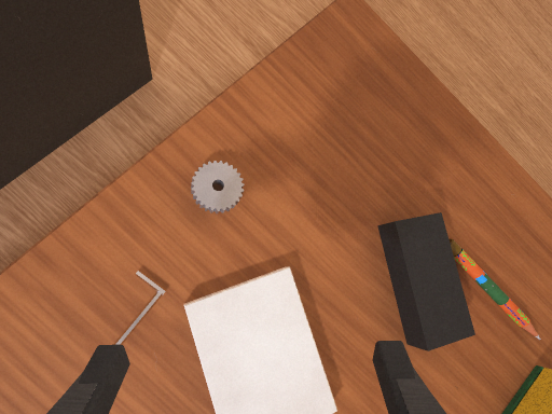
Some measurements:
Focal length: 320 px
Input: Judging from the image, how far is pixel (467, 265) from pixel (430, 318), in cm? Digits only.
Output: 6.7
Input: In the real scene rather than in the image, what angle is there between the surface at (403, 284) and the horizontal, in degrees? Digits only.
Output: 90
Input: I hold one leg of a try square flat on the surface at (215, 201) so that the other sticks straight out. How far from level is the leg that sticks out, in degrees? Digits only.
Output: 89
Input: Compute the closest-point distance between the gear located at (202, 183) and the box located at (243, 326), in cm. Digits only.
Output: 5.1
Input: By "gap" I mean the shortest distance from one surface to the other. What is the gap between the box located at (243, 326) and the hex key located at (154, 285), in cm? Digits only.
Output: 1.5
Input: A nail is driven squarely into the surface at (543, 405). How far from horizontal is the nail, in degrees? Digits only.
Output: 0
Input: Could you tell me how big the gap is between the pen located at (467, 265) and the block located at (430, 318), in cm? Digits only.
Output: 1.1
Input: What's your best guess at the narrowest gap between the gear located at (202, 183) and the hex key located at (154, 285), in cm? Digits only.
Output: 5.7
